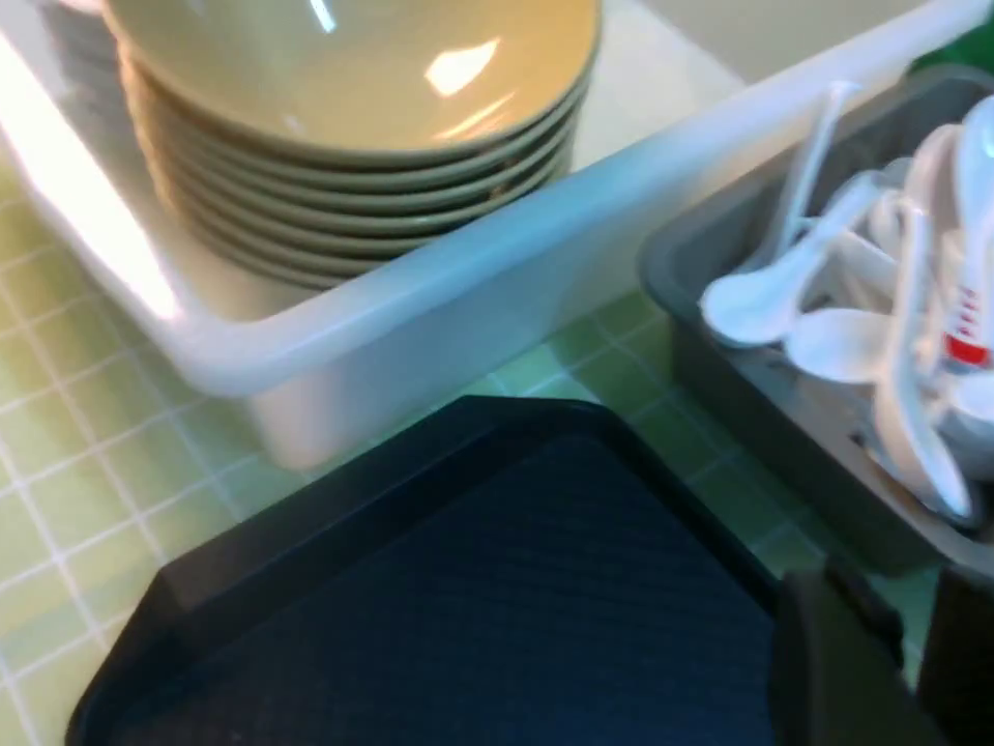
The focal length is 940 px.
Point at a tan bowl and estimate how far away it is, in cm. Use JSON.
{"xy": [354, 81], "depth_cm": 49.5}
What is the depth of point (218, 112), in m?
0.383
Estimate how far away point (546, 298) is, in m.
0.505
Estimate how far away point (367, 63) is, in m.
0.498
